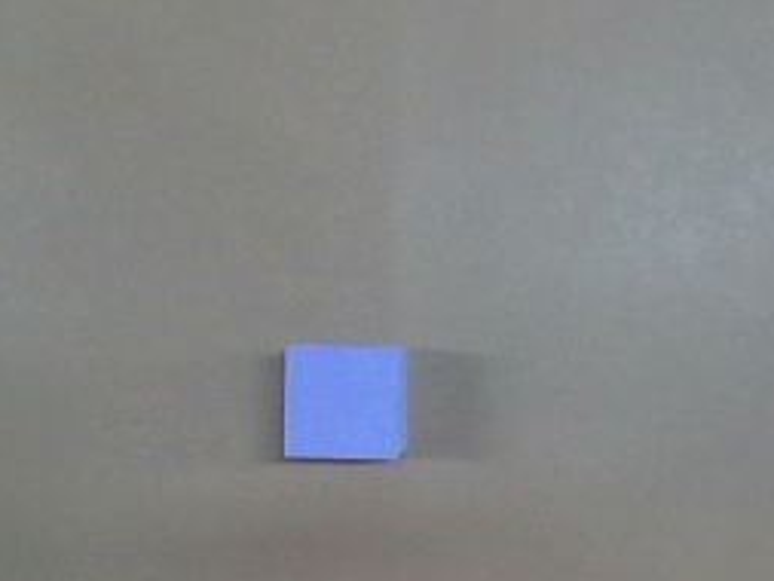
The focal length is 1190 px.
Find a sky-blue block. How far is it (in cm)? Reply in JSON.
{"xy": [341, 386], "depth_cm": 63.2}
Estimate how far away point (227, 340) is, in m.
0.692
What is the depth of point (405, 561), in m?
0.702
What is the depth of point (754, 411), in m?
0.697
